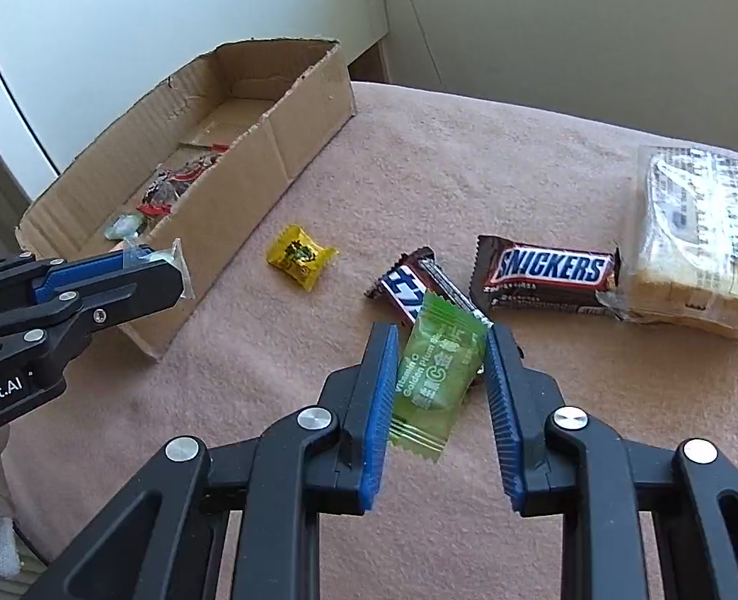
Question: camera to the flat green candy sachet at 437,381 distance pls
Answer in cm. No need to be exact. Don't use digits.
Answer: Thirteen centimetres

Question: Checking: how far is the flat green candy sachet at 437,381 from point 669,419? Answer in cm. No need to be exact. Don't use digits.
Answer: Twelve centimetres

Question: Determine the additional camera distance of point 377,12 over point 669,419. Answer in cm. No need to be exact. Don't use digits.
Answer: Fifty-one centimetres

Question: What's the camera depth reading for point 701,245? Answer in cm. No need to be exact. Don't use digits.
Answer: Fifteen centimetres

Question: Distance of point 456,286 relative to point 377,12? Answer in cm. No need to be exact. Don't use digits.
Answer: Sixty-eight centimetres

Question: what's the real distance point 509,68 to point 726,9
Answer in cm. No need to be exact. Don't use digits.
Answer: Thirty-eight centimetres

